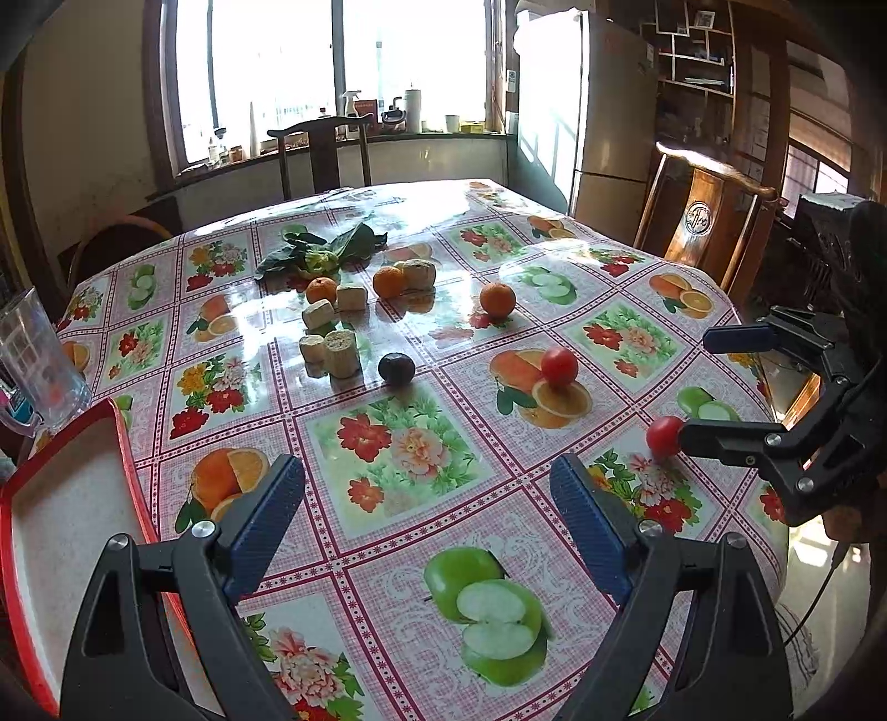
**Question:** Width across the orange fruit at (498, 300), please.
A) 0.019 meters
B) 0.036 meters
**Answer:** B

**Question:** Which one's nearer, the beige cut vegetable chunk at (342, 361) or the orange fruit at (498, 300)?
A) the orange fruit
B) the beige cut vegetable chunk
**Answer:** B

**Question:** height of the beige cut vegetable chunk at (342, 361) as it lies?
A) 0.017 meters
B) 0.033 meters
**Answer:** B

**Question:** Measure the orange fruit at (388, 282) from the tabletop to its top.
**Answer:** 0.029 meters

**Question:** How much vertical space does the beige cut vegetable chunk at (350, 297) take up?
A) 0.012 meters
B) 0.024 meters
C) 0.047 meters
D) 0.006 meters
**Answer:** B

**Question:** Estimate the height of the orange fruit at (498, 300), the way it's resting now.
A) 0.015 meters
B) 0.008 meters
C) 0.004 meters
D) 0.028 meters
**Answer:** D

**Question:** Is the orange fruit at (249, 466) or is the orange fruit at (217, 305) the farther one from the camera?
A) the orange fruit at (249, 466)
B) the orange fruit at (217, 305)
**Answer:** B

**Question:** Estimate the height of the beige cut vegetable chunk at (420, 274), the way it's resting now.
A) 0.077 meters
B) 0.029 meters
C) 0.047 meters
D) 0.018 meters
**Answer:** B

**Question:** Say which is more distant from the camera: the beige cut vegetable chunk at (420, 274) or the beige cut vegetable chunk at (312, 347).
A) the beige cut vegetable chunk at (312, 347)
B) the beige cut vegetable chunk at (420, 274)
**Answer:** B

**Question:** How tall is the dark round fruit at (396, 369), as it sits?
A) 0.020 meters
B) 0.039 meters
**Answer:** A

